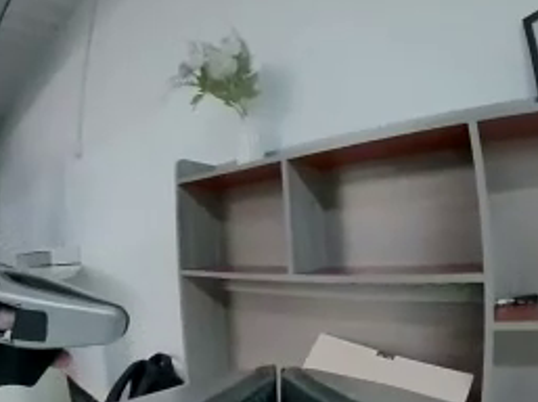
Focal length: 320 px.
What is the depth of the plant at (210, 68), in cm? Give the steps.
Physical size ≈ 16.5 cm
Edge pixels: (182, 62), (256, 78)
Size in pixels = √((256 - 182)² + (78 - 62)²) = 76 px
Distance = focal length · physical size / size in pixels = 320 · 16.5 / 76 = 69.5 cm
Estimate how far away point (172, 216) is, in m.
0.948
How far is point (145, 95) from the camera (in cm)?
107.8
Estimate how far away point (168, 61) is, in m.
1.011
